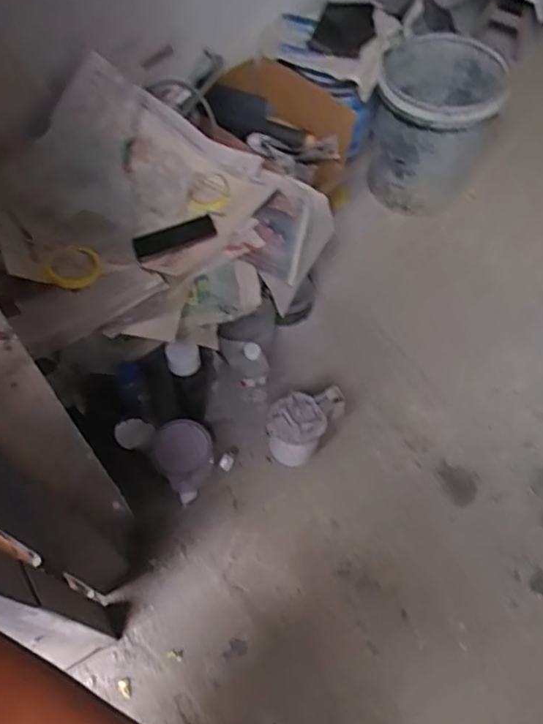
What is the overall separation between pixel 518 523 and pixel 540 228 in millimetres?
915

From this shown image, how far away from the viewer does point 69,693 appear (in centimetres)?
33.0

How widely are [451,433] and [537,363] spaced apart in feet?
1.12

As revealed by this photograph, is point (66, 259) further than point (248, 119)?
No

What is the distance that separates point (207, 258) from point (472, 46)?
106.2 centimetres

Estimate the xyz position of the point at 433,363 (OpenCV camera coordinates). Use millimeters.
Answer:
(408, 5, 1500)

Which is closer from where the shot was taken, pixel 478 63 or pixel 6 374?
pixel 6 374

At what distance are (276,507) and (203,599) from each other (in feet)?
0.77

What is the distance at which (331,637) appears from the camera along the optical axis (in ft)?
3.73

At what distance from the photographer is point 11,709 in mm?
307

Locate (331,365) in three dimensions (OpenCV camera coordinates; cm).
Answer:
(14.4, 0.8, 143.8)

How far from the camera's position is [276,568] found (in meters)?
1.20

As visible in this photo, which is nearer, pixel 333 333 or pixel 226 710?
pixel 226 710

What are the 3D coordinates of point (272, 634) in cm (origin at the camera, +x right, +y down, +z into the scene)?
(0.2, 52.8, 114.5)

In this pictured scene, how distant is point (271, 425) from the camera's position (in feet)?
3.96

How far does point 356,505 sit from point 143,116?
89.4 cm

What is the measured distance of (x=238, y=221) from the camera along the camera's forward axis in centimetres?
116.0

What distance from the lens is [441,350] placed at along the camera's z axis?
152.3 cm

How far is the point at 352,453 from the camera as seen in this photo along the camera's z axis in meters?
1.30

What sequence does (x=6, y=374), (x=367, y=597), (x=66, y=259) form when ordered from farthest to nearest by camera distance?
(x=367, y=597) > (x=66, y=259) > (x=6, y=374)

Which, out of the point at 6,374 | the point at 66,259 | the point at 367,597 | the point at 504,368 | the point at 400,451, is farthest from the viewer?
the point at 504,368

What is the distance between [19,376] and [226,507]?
0.69 metres

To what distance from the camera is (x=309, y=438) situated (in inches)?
47.44
